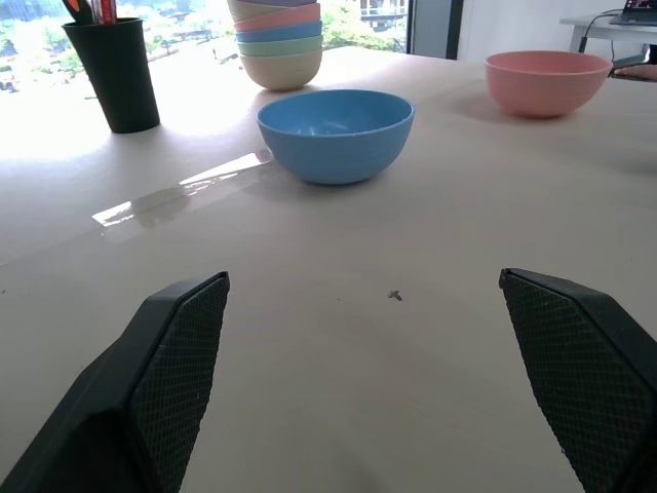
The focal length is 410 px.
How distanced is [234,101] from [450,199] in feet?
1.448

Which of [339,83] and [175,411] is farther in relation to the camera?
[339,83]

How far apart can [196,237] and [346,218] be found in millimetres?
113

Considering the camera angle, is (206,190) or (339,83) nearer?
(206,190)

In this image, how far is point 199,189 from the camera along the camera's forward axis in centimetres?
37.1

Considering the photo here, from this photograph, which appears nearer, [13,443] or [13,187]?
[13,443]

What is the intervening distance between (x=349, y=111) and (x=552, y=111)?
234 millimetres

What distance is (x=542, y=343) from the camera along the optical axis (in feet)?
0.281

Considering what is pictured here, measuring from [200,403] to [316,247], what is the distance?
0.201 meters

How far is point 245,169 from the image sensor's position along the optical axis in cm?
40.1

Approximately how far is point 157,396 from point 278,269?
19.7cm

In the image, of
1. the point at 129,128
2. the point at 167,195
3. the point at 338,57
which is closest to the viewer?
the point at 167,195

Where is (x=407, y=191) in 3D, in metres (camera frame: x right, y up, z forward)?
(0.065, 0.047, 0.336)

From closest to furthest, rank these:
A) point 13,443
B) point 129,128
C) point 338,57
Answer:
point 13,443, point 129,128, point 338,57

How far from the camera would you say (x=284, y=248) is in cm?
28.1

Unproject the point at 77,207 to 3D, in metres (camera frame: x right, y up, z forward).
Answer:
(-0.227, 0.037, 0.362)

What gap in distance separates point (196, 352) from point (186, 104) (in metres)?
0.644

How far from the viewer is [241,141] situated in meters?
0.477

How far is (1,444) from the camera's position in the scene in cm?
17.2

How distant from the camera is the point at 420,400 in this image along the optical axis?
0.555 feet

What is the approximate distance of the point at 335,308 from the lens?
0.224 metres

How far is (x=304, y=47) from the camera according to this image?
0.577m

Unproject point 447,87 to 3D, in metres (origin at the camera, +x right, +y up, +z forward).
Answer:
(0.183, 0.249, 0.621)
